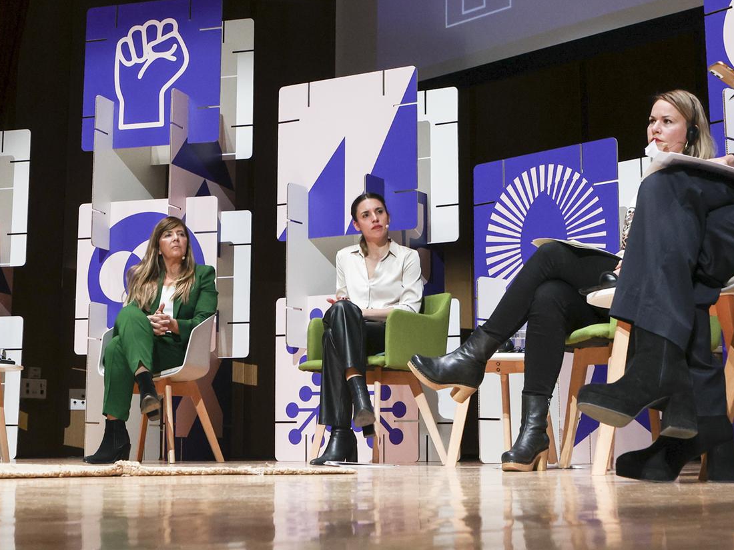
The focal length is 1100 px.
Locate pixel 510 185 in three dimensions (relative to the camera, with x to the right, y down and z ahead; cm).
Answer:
(56, -35, 430)

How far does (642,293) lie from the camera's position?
1.76 metres

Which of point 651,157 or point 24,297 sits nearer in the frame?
point 651,157

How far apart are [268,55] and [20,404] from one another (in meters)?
2.46

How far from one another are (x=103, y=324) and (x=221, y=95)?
3.96ft

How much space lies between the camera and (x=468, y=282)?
5.59m

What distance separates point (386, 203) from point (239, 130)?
0.99 meters

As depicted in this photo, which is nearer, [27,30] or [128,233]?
[128,233]

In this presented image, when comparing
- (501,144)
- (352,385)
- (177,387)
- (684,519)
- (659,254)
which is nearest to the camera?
(684,519)

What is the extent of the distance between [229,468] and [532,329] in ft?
2.47

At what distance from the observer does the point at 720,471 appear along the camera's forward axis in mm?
1909

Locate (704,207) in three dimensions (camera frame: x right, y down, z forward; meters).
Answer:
(0.57, -0.11, 1.87)

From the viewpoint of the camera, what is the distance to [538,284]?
8.32 feet

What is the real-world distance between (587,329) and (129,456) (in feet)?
6.91

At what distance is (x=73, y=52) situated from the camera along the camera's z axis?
665 cm

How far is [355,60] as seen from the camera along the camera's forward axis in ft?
17.4

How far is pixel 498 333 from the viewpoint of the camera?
238 cm

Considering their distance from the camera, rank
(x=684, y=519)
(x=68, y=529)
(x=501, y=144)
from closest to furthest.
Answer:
(x=68, y=529) < (x=684, y=519) < (x=501, y=144)

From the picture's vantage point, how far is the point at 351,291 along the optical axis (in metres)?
4.31

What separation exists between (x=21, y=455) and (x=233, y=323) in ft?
6.20

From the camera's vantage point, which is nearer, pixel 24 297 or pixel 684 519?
pixel 684 519

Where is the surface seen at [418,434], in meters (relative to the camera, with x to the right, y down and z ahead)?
(0.22, 0.67, 4.67)

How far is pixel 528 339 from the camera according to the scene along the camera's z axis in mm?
2488
